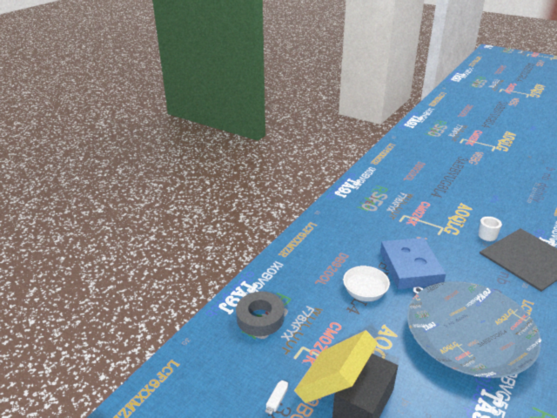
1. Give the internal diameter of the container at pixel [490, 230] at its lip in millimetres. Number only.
25
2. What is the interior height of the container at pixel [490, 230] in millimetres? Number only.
23
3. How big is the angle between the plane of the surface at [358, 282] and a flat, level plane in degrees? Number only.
0
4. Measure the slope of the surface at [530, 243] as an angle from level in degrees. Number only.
0
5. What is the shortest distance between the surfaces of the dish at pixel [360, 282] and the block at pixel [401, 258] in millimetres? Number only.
13
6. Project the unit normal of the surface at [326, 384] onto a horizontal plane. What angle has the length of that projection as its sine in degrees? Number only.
90
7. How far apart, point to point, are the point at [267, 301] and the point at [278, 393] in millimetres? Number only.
138
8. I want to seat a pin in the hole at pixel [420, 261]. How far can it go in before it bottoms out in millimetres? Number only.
4
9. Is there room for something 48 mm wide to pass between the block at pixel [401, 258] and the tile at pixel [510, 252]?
yes
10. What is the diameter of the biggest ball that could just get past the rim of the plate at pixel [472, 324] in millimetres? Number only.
158
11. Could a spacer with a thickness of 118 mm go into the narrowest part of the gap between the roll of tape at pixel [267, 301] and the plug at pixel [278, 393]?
no
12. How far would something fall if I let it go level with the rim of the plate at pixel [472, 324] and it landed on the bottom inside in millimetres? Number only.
16
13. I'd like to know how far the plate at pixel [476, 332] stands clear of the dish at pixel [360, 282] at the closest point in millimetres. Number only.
39
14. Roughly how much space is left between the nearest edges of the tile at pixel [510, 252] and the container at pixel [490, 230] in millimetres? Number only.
7
